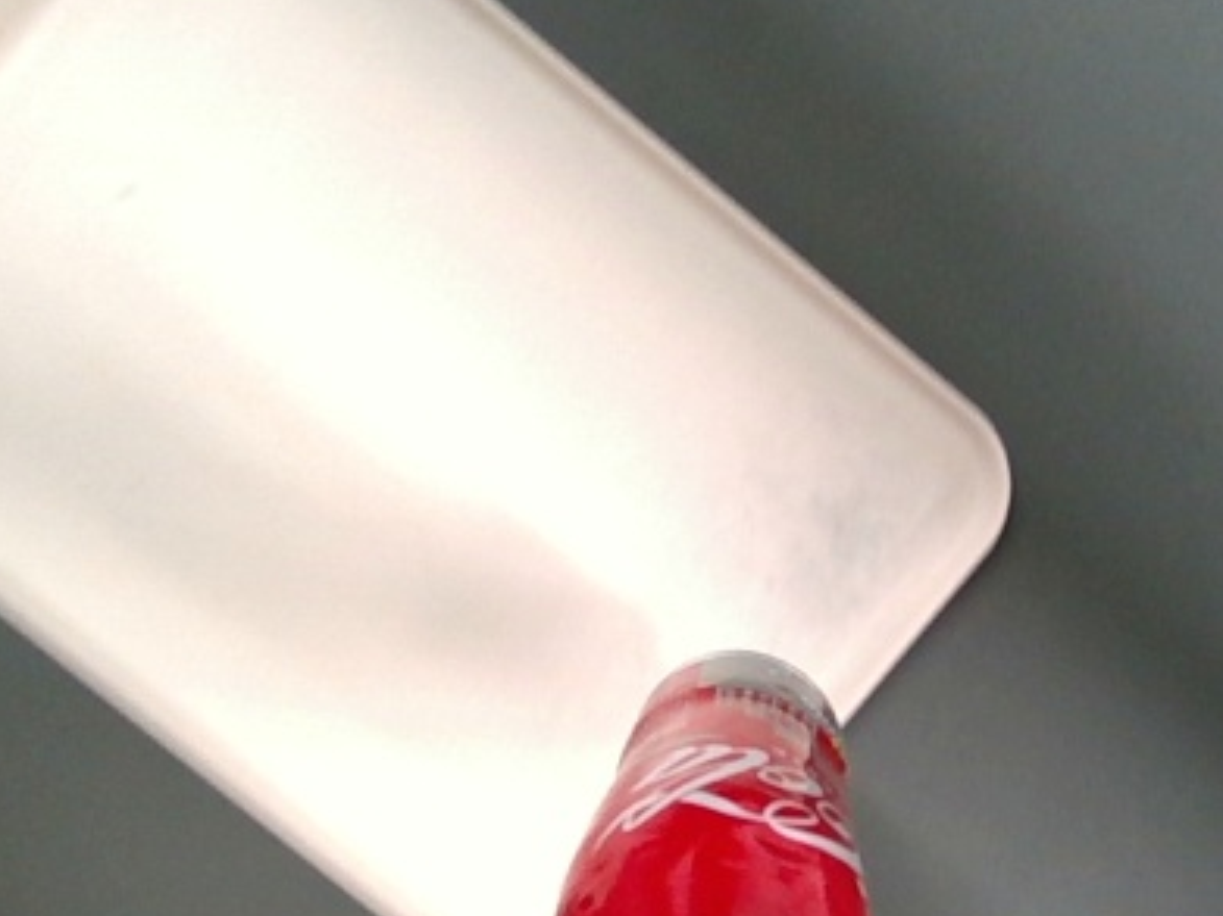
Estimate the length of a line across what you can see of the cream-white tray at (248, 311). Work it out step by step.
Physical size ≈ 27.2 cm
Edges: (131, 714), (616, 109)
Size in the image = √((616 − 131)² + (714 − 109)²) = 775 px
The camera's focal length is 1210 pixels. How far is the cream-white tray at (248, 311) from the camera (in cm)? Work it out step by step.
Distance from the camera = focal length × physical size ÷ size in the image = 1210 × 27.2 ÷ 775 = 42.5 cm
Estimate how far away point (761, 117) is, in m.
0.418
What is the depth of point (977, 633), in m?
0.434
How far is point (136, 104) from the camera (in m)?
0.409
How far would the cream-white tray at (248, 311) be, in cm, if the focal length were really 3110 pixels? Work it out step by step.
Distance from the camera = focal length × physical size ÷ size in the image = 3110 × 27.2 ÷ 775 = 109.2 cm
